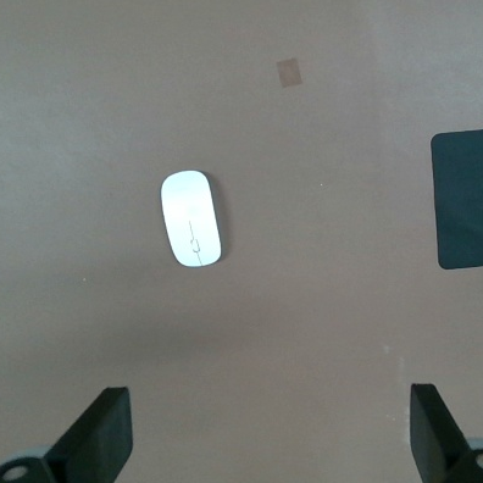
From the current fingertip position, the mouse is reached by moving 125 millimeters to the left, 52 millimeters up and 388 millimeters forward.
